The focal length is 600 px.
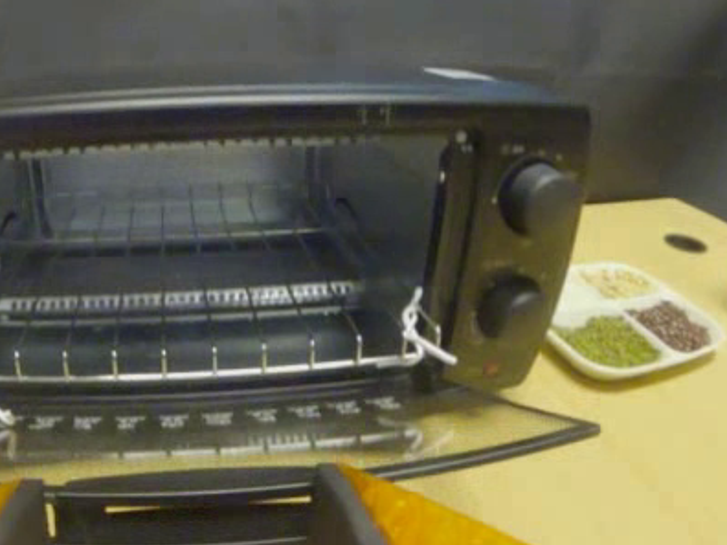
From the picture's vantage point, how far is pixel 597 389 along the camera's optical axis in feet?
1.266

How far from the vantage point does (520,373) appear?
0.346m

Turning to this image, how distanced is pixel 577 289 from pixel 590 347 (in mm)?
93

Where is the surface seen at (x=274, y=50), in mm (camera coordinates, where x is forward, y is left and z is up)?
(526, 75, 242)

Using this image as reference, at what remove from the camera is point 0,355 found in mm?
289

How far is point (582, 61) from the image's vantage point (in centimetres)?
65.7

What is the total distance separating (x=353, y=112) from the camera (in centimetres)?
23.8

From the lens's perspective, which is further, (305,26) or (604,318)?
(305,26)

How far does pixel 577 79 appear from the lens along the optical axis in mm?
662

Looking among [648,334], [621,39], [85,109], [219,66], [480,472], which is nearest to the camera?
[85,109]

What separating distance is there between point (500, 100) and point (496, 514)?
230mm

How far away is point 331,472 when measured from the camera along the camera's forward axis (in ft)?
0.512

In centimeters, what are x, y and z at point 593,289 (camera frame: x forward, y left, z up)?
(48.6, -20.4, -1.9)

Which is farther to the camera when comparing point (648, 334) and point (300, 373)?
point (648, 334)

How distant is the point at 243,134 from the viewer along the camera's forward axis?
225mm

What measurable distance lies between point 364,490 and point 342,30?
20.38 inches

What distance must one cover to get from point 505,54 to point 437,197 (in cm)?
42.3

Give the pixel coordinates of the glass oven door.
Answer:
[197,437]

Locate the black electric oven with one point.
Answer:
(219, 241)
